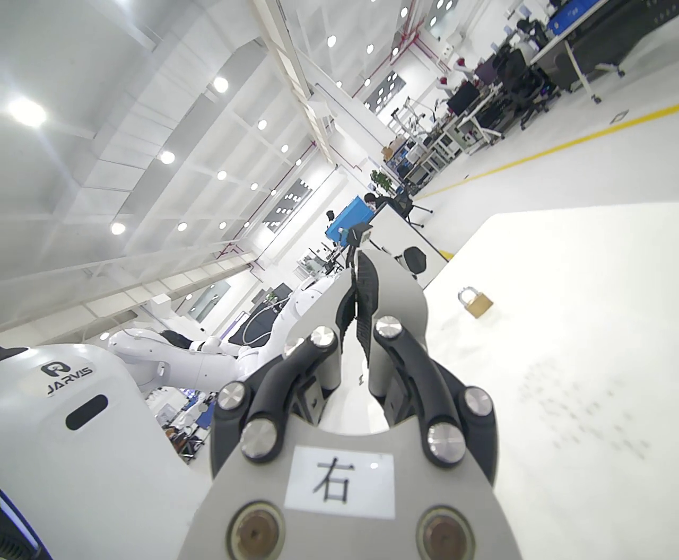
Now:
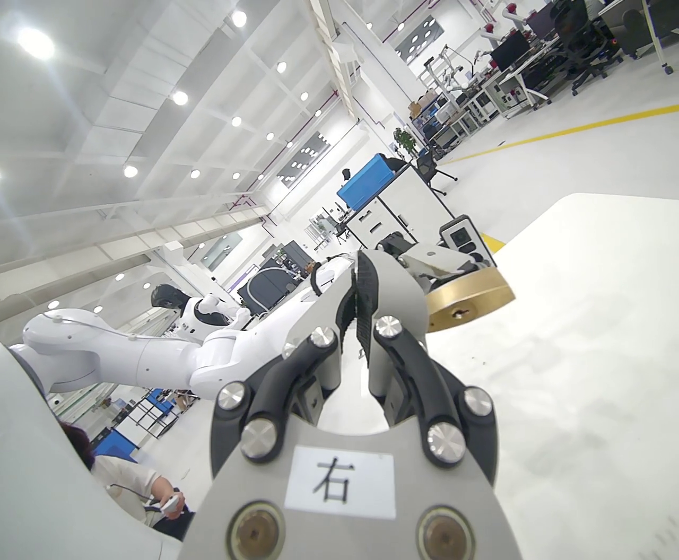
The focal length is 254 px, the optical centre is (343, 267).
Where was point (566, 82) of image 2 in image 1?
[516, 119]
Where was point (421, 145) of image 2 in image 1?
[397, 183]
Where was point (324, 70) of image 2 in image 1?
[302, 124]
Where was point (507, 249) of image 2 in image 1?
[458, 260]
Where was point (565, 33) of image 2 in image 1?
[507, 79]
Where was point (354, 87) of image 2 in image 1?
[330, 137]
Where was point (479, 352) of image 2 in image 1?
[441, 329]
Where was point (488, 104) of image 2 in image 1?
[451, 143]
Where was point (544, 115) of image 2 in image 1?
[500, 149]
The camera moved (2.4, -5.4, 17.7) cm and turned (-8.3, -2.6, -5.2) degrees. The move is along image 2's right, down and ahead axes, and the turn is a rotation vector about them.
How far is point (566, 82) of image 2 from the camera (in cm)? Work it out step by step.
Same point in image 1: (516, 119)
Lens distortion: too large to triangulate
Depth by eye ≈ 372.7 cm
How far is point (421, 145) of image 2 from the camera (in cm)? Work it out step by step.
Same point in image 1: (397, 183)
Lens distortion: small
Without the rotation = (397, 183) rotated by (8.3, 2.6, 5.2) degrees = (423, 145)
Shift in x = 423 − 421 = 2 px, too small to triangulate
Depth by eye ≈ 578.1 cm
